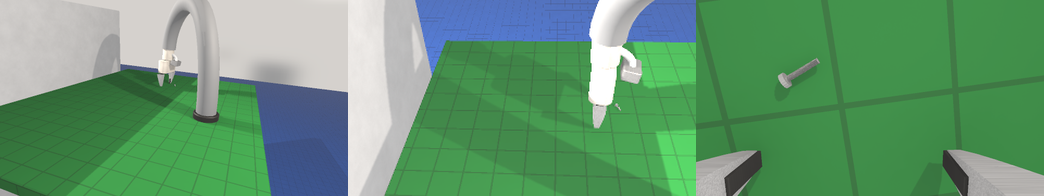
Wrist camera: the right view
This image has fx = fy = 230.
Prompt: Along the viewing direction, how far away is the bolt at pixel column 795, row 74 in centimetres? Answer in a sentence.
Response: It's roughly 10.6 cm from the lens.

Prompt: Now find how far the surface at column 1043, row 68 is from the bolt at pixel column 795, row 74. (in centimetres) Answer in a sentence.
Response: I'd say 12.2 cm.

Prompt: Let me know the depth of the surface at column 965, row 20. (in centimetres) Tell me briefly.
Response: Approximately 10.9 cm.

